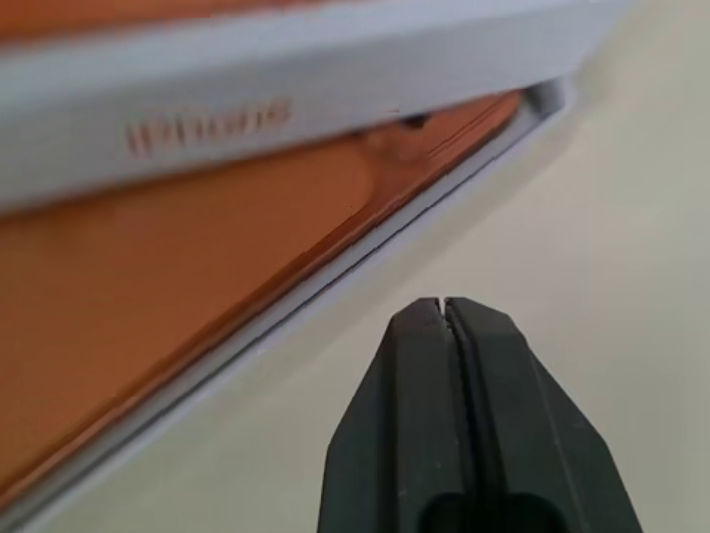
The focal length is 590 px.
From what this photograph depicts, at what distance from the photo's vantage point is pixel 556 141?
0.167 m

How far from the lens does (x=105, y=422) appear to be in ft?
0.375

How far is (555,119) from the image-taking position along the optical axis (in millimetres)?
168

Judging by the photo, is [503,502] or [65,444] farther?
[65,444]

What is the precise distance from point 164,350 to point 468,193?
0.087m

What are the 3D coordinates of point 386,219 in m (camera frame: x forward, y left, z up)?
(0.142, -0.008, 0.011)

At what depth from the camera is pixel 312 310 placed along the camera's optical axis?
0.137 m

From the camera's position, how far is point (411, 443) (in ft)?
0.201

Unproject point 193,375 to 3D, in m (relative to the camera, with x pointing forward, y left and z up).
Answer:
(0.122, 0.033, -0.022)

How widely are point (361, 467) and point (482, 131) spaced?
0.111 meters

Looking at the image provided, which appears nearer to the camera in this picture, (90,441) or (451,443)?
(451,443)

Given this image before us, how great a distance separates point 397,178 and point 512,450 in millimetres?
89

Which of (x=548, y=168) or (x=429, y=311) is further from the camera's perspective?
(x=548, y=168)

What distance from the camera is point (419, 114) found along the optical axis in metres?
0.142

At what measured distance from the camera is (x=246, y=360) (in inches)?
5.10

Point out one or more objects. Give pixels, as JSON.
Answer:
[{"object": "white box", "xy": [274, 77]}]

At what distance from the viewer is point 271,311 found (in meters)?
0.129
